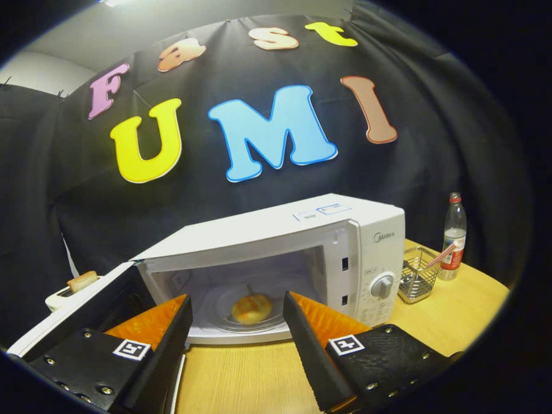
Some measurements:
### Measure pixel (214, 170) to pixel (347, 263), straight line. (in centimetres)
I'd say 48.7cm.

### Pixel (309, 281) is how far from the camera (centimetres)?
Around 40.8cm.

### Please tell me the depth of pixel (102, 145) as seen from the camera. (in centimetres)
The camera is 53.8cm from pixel (102, 145).

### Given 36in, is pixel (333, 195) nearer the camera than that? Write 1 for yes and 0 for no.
1

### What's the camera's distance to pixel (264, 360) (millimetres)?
It's 234mm away.

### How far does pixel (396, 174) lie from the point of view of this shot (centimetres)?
About 58.1cm from the camera.

